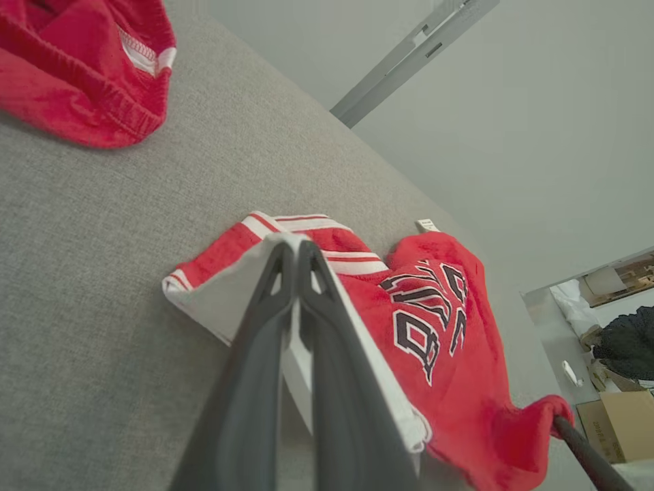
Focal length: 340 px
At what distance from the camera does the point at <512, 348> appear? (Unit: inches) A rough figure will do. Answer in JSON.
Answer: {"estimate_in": 20}
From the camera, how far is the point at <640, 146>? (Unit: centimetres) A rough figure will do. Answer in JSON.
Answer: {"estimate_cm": 88}
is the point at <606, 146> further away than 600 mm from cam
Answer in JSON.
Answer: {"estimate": true}
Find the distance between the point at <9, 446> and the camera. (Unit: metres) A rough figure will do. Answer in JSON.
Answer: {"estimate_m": 0.11}
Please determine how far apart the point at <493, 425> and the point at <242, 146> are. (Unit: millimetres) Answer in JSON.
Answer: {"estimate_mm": 345}
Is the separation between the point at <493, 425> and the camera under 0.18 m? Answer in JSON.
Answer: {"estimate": false}
